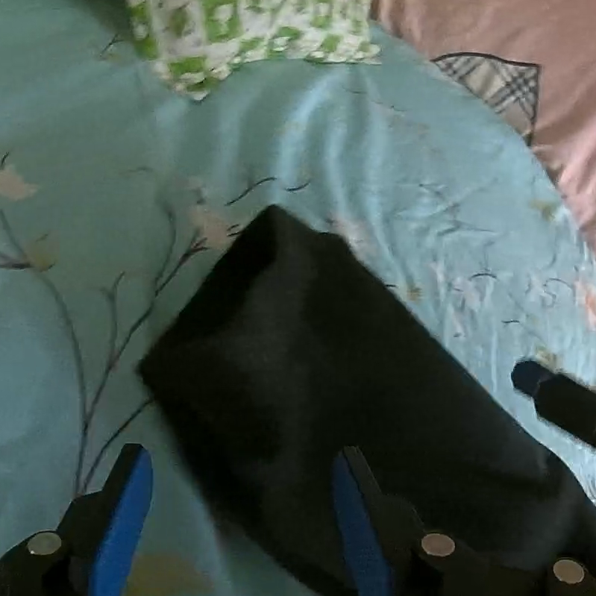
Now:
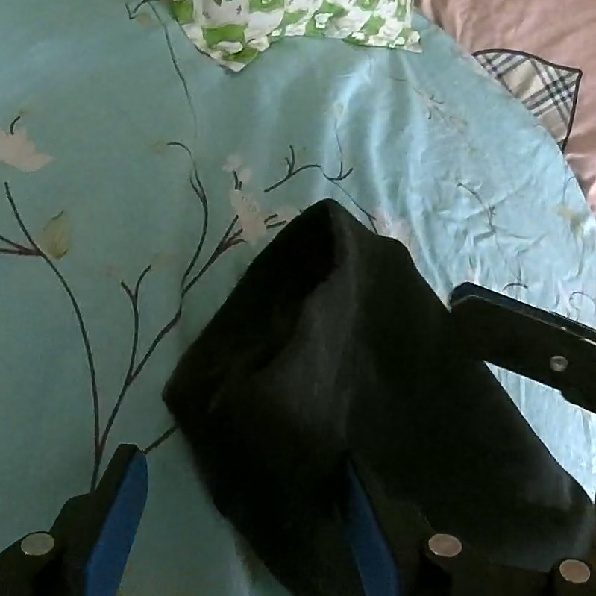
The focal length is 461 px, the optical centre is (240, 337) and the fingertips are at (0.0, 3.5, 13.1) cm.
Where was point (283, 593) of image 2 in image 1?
[254, 547]
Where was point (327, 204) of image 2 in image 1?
[269, 209]
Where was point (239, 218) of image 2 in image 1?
[202, 229]
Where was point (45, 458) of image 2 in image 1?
[39, 441]
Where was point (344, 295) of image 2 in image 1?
[286, 282]
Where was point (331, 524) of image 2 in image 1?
[287, 475]
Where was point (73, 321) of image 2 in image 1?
[61, 321]
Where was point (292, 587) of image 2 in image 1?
[261, 540]
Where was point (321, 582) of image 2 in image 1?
[282, 530]
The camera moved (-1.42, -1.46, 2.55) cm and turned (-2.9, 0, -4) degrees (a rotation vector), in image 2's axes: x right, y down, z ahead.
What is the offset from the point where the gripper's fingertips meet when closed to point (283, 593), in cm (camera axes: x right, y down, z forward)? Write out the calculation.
Same point in image 1: (254, 547)
Lens distortion: too large to triangulate
Depth ≈ 13.8 cm
Right of the camera ≈ 1.4 cm
Down from the camera ≈ 8.6 cm
Offset = (right, down, depth) - fingertips = (1.4, 8.6, 13.8) - (0.0, 3.5, 13.1) = (1.4, 5.1, 0.7) cm
Between the fingers? no
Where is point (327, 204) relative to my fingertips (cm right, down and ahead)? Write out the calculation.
Same point in image 1: (269, 209)
Lens distortion: small
With the camera's turn undone = (269, 209) rotated by (2.9, 0, 4) degrees = (279, 186)
Parallax in x = 279 - 327 = -48 px
Pixels from centre = 279 - 240 = 39 px
Depth = (focal length · move right - pixels from centre · move ahead) / parallax = (461 · (-1.42) - 39 · 2.55) / (-48) = (-654.62 - 99.45) / (-48) = -754.07 / (-48) = 15.7 cm
Right of the camera ≈ 3.1 cm
Down from the camera ≈ -4.7 cm
Offset = (right, down, depth) - fingertips = (3.1, -4.7, 15.7) - (0.0, 3.5, 13.1) = (3.1, -8.2, 2.6) cm
Between the fingers? no
